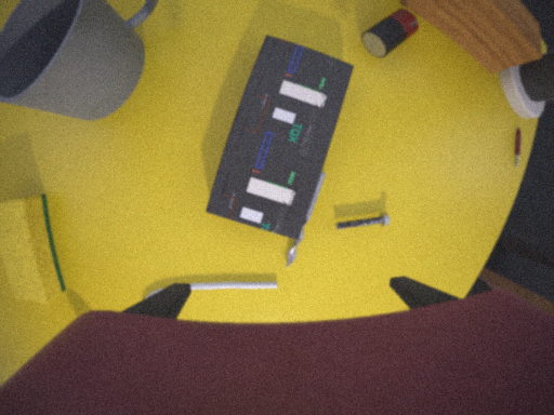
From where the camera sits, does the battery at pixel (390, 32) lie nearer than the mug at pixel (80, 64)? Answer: nope
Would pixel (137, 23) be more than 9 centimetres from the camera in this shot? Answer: yep
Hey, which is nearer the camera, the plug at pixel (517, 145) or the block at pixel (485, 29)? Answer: Should be the block.
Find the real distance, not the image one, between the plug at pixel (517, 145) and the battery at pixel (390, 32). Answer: Just about 0.204 metres.
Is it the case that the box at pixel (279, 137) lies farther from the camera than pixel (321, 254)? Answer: nope
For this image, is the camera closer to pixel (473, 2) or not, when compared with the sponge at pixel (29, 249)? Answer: yep
